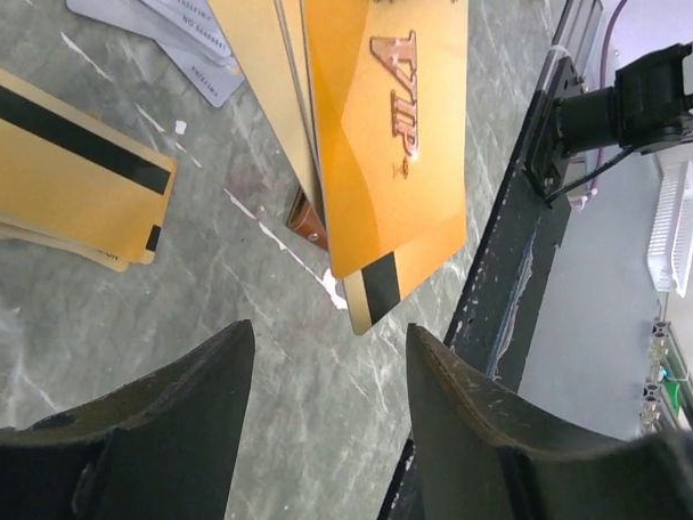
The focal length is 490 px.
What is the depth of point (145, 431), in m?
0.072
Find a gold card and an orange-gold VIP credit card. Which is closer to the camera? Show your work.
Gold card: at (25, 164), depth ≈ 19.6 cm
Orange-gold VIP credit card: at (384, 46), depth ≈ 10.3 cm
Compare the depths: 10.3 < 19.6
Closer: orange-gold VIP credit card
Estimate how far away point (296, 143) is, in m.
0.099
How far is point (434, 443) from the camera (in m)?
0.100
